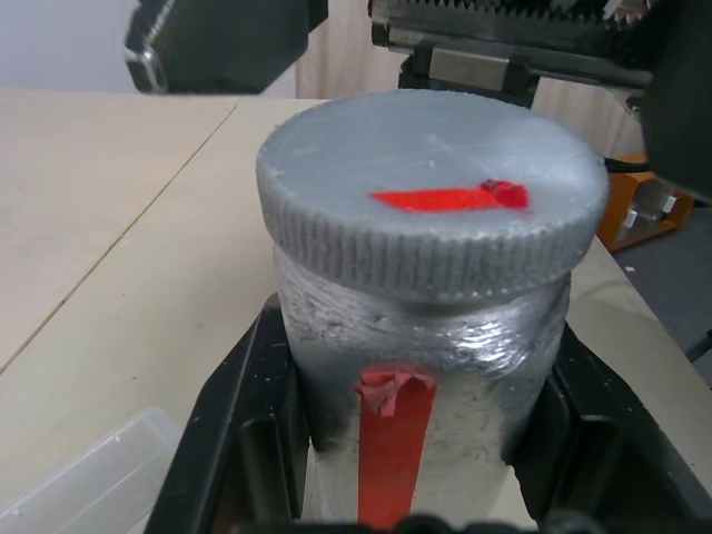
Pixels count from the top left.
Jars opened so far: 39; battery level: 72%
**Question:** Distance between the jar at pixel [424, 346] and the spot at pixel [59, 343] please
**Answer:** 29.7 cm

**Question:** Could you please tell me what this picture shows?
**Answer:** A silver-grey jar with a ridged round lid and red tape marks is held between black gripper jaws above a pale wooden table.

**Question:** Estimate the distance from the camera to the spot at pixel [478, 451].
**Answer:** 6.6 cm

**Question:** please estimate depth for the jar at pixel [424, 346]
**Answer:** 5.4 cm

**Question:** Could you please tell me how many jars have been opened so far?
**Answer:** 39 jars

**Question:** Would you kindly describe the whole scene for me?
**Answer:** A silver-grey jar with a ridged lid sits between two black gripper jaws, with a strip of red tape on its side and another on its lid. Below it is a pale wooden surface with a seam, and a clear plastic tray lies at the lower left. Dark mechanical parts hang over the top of the view, and an orange-brown box-like object is in the background on the right.

